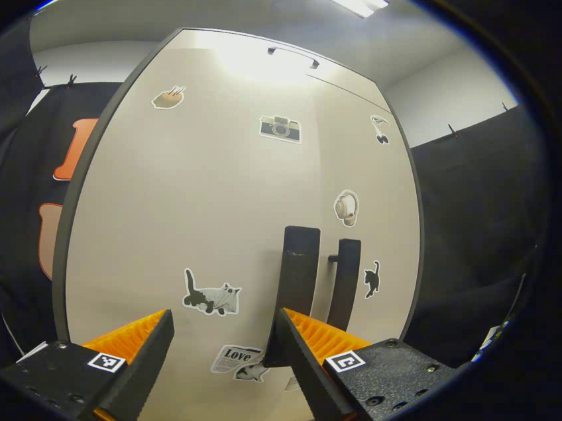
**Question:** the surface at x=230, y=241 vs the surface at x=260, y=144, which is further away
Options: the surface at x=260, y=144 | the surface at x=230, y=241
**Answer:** the surface at x=260, y=144

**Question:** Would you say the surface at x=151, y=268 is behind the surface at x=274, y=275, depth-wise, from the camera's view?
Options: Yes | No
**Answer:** No

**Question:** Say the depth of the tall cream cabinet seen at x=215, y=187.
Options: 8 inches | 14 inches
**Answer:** 8 inches

